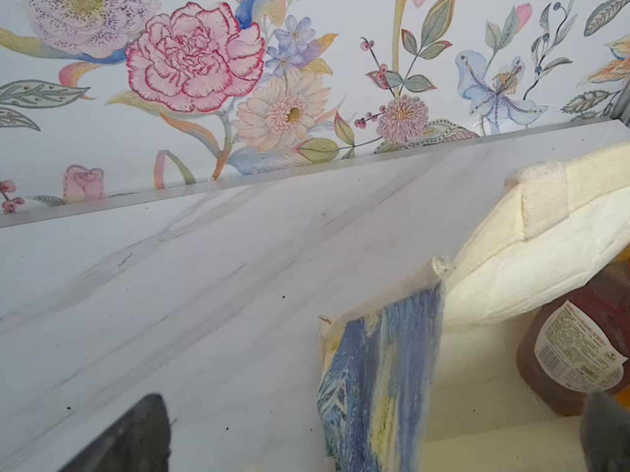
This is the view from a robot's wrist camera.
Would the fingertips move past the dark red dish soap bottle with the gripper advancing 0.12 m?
no
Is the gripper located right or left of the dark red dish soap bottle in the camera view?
left
